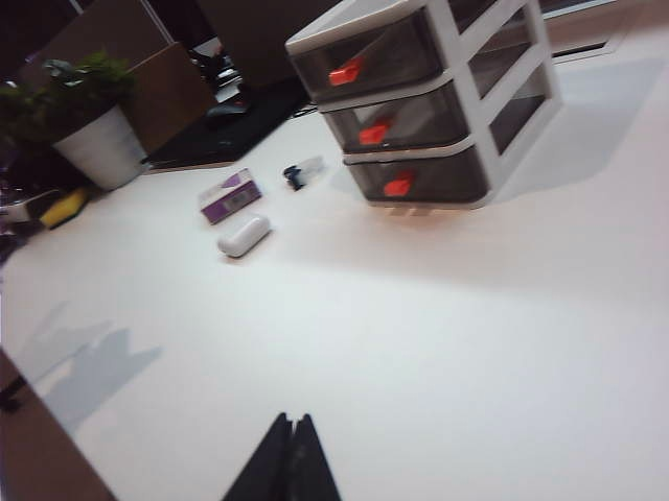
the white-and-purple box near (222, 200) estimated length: 7 centimetres.
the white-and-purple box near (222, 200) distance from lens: 57 centimetres.
